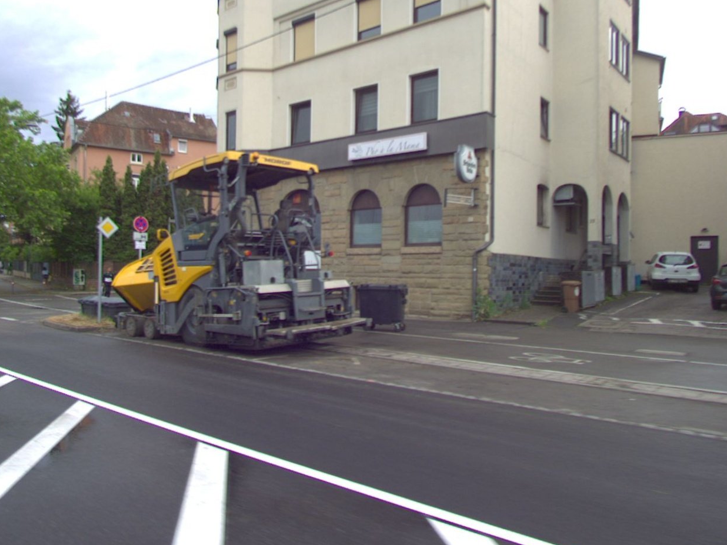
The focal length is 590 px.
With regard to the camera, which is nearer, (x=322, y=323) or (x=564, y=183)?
(x=322, y=323)

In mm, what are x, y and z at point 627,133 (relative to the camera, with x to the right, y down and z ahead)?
(10811, -5558, 24728)

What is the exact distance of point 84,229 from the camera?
3692cm

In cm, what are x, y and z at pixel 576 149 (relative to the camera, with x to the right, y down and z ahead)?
(761, -431, 2149)

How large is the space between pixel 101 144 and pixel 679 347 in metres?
51.8

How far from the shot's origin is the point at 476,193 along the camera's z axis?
57.5ft

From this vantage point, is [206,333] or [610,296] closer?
[206,333]

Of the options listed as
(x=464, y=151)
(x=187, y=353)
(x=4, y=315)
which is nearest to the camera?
(x=187, y=353)

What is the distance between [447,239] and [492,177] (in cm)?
223

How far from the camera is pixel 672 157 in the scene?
1111 inches

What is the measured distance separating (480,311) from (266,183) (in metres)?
7.35

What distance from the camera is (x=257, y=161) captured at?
11780 millimetres

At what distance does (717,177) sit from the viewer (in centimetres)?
2748

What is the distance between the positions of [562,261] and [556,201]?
2.22 metres

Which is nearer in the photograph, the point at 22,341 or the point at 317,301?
the point at 317,301

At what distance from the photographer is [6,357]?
33.0 feet

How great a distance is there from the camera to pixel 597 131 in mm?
21082

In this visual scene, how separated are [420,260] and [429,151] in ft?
10.8

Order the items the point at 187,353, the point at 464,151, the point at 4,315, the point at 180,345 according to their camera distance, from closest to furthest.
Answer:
the point at 187,353 → the point at 180,345 → the point at 464,151 → the point at 4,315

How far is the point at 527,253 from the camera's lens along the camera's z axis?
20.2m

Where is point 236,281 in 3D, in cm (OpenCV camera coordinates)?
(-261, 19, 1187)

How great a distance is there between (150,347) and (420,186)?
10.3 m

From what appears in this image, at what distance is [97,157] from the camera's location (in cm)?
5202
